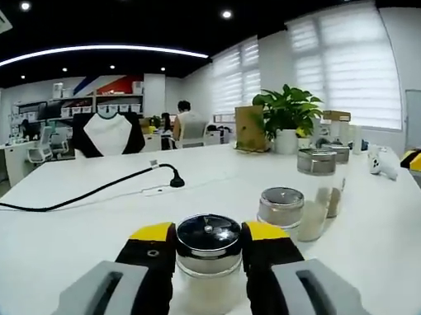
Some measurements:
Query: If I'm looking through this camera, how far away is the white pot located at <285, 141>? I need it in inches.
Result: 31.6 in
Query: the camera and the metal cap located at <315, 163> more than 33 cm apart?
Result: no
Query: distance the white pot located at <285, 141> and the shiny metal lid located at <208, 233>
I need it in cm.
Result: 80.6 cm
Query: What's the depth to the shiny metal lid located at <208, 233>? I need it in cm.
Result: 9.9 cm
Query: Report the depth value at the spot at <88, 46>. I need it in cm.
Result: 223.4 cm
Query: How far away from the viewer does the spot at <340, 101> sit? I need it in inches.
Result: 68.3 in
